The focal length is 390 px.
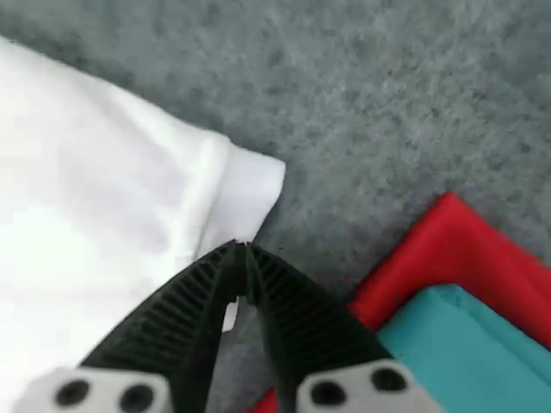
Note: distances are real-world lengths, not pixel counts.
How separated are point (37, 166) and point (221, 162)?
5.2cm

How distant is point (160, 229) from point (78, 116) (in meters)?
0.039

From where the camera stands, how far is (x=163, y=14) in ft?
0.345

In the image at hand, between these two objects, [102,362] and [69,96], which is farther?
[69,96]

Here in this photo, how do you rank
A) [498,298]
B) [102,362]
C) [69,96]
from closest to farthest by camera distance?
[102,362] < [69,96] < [498,298]

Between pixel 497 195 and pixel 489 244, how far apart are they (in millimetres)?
17

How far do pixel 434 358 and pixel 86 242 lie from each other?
0.110 metres

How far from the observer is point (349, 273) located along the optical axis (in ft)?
0.441

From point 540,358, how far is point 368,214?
7.2 cm

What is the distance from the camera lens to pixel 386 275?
4.96 inches

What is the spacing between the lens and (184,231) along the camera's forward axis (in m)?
0.120

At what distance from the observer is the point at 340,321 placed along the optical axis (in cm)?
9.5

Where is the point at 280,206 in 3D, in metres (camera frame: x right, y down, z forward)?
(0.003, 0.002, 0.125)

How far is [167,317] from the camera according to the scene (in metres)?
0.096

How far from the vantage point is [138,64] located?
10.9cm

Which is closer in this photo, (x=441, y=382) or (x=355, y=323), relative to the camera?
(x=355, y=323)

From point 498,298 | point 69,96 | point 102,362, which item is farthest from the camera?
point 498,298

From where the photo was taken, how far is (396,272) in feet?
0.411

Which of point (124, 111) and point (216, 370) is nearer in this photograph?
point (124, 111)

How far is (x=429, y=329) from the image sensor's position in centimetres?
11.5

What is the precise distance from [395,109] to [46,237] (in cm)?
11.3

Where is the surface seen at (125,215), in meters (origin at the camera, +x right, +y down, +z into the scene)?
(-0.044, 0.004, 0.118)

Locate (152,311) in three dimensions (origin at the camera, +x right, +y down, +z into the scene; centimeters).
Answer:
(-3.0, 2.7, 9.8)
